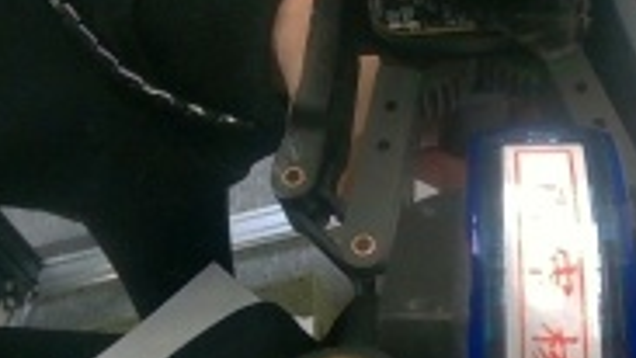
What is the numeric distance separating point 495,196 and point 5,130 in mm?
320

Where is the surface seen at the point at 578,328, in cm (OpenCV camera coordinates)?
(3.0, 1.7, 8.4)

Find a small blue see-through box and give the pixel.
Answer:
(557, 318)

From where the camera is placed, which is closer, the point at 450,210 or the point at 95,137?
the point at 450,210

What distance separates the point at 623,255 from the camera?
87mm

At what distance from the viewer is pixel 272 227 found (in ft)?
4.98

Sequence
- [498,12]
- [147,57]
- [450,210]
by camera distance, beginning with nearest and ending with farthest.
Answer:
[450,210], [498,12], [147,57]

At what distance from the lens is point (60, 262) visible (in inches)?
67.61

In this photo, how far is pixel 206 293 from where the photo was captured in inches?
17.40

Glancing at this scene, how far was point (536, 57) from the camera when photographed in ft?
0.56

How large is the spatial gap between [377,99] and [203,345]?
244mm

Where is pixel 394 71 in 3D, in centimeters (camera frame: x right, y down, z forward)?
(1.9, -2.6, 18.1)

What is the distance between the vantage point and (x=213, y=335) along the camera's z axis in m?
0.39

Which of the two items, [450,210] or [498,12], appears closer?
[450,210]

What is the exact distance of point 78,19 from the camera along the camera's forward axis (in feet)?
1.11

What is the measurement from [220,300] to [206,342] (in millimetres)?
43

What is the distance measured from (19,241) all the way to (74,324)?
21.3cm

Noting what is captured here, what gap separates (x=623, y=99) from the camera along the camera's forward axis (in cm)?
16.8
